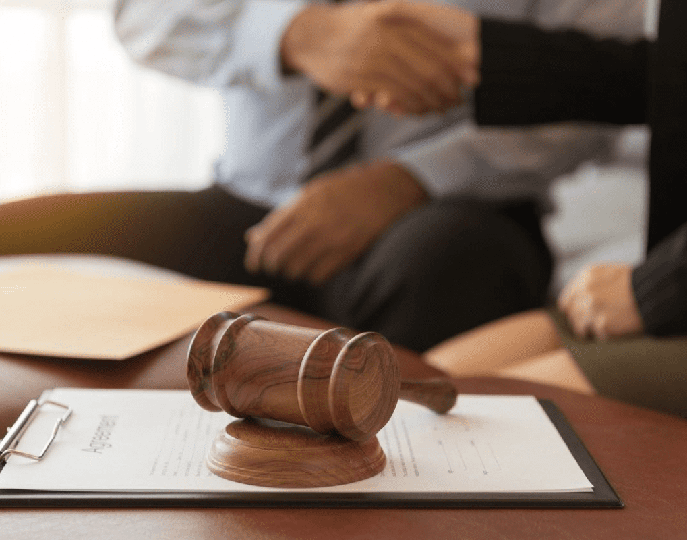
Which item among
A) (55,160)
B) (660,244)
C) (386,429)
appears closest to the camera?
(386,429)

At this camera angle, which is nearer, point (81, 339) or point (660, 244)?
point (81, 339)

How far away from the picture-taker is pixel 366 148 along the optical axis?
4.58 ft

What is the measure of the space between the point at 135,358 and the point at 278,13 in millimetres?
702

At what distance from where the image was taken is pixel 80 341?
0.65m

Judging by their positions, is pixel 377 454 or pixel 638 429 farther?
pixel 638 429

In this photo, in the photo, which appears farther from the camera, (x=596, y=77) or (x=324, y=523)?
(x=596, y=77)

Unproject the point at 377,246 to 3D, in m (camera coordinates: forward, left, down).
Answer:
(1.14, -0.05, -0.03)

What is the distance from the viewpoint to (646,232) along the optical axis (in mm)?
854

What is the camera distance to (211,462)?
421 millimetres

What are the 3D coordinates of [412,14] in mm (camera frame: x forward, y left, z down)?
(1015, -88, -326)

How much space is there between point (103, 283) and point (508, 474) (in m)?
0.55

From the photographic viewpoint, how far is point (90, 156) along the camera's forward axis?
247 centimetres

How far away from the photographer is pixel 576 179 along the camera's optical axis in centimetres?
168

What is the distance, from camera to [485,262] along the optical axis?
1.00 m

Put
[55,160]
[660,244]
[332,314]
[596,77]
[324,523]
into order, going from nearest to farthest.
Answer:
[324,523]
[660,244]
[596,77]
[332,314]
[55,160]

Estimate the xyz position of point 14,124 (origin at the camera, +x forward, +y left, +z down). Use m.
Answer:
(2.34, 0.97, -0.43)

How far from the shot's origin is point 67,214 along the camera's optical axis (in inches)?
41.1

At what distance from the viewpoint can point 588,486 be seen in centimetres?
42

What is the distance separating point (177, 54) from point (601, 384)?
3.08 feet

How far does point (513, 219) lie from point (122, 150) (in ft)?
5.29

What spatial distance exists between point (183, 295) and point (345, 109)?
2.07 feet

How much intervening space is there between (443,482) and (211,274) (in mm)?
815
